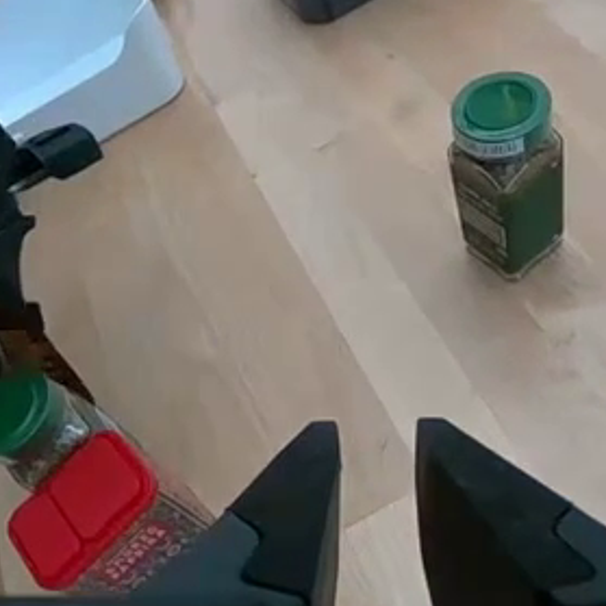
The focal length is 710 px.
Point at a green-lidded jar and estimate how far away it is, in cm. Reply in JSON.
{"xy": [509, 146], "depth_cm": 31.1}
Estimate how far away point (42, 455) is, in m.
0.317
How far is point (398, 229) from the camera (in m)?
0.435
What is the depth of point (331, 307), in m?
0.421
